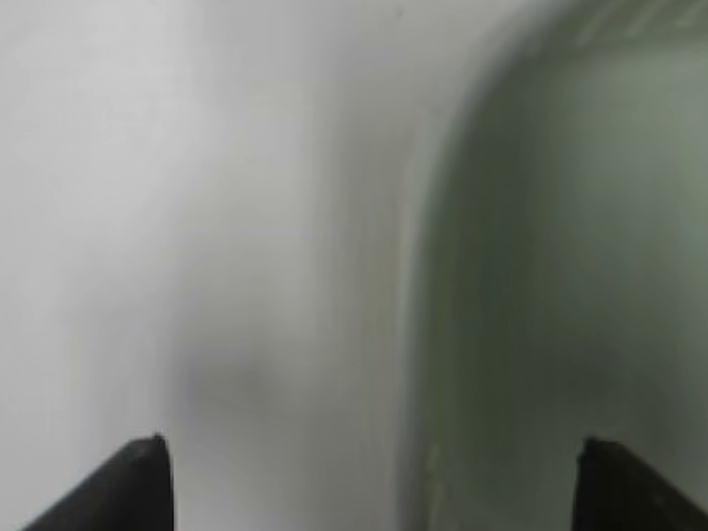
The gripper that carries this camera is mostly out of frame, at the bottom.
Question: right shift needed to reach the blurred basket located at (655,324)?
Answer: yes

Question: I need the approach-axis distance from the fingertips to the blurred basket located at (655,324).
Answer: 6.5 cm

